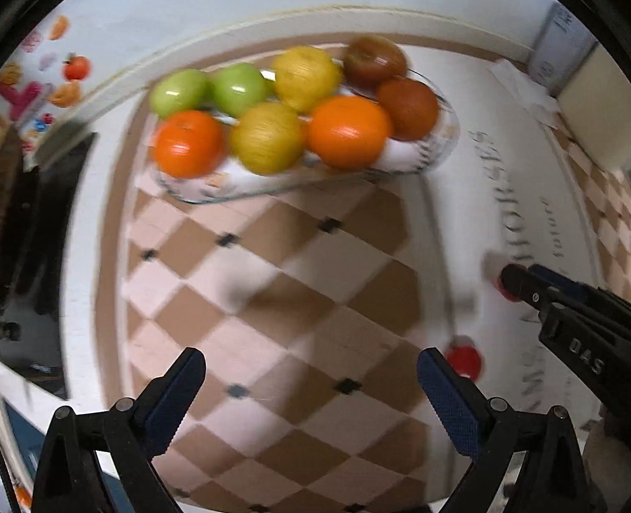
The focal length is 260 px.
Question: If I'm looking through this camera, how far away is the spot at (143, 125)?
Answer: 25.3 cm

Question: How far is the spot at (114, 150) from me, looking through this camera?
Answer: 25.0 cm

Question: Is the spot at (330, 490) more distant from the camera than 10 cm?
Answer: yes

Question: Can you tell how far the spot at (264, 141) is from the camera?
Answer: 16.0 cm

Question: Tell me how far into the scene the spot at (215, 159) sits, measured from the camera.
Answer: 18.6 cm

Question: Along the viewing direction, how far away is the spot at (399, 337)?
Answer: 17.4 cm

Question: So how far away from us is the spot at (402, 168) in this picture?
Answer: 18.4 cm

